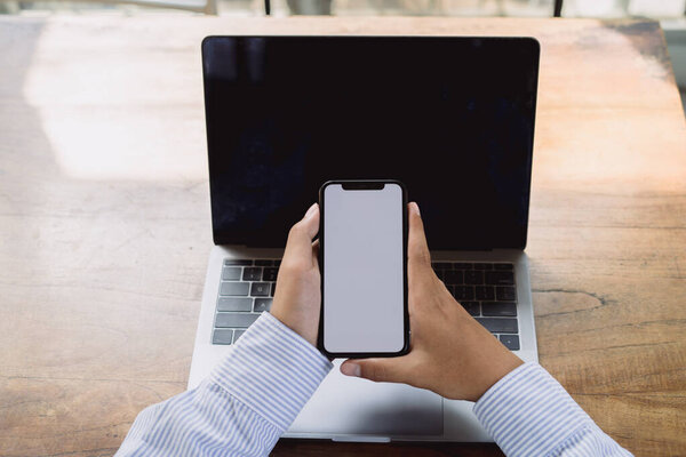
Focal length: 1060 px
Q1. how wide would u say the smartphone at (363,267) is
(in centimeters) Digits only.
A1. 7.0

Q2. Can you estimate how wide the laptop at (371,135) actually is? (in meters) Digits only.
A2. 0.289

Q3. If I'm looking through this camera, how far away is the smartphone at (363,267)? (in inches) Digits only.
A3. 34.8

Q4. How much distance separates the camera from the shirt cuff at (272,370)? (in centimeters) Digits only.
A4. 84.7

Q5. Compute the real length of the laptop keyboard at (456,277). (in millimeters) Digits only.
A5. 270

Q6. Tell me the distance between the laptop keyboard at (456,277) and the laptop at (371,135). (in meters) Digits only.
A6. 0.152

